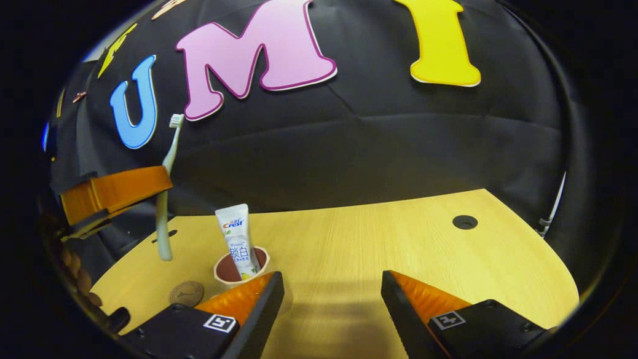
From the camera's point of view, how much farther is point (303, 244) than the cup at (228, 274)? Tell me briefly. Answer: Roughly 6.5 in farther from the camera.
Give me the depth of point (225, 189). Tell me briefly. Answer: 20.2 in from the camera.
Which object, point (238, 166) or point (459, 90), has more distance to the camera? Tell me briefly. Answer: That would be point (238, 166).
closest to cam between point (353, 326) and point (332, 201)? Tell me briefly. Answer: Should be point (353, 326).
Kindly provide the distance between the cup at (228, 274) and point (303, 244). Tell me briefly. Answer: It comes to 7.3 in.
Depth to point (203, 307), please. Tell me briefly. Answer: Roughly 3.0 in.
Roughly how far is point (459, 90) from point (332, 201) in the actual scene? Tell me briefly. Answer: About 16.6 in, straight-line.
